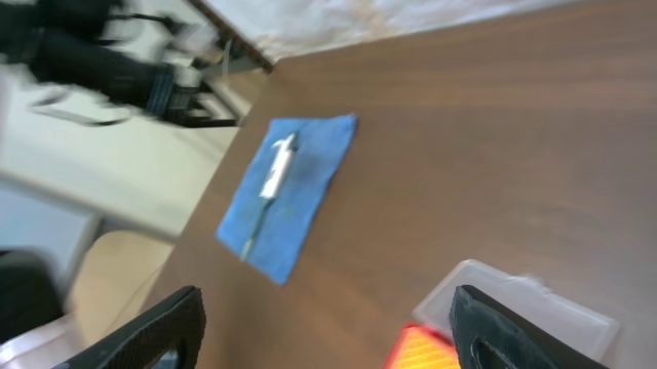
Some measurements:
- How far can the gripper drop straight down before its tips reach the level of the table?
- 27.4 cm
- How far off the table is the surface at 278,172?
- 2.0 cm
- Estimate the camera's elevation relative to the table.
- 34.8 cm
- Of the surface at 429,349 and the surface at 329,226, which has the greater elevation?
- The surface at 429,349
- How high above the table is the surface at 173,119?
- 26.3 cm
